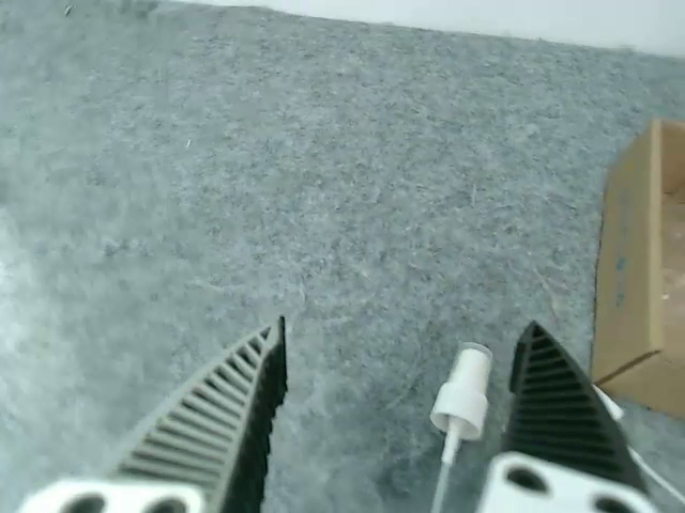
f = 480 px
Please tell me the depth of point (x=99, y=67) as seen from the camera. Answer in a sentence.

The camera is 354 mm from point (x=99, y=67).

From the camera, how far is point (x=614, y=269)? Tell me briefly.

Roughly 257 mm from the viewpoint.

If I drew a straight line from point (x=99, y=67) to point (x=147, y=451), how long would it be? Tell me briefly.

Roughly 352 mm in a straight line.

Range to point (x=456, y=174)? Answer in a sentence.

It's 316 mm away.

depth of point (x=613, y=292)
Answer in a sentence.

I'd say 250 mm.

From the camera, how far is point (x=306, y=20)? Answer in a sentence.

It's roughly 399 mm from the lens.

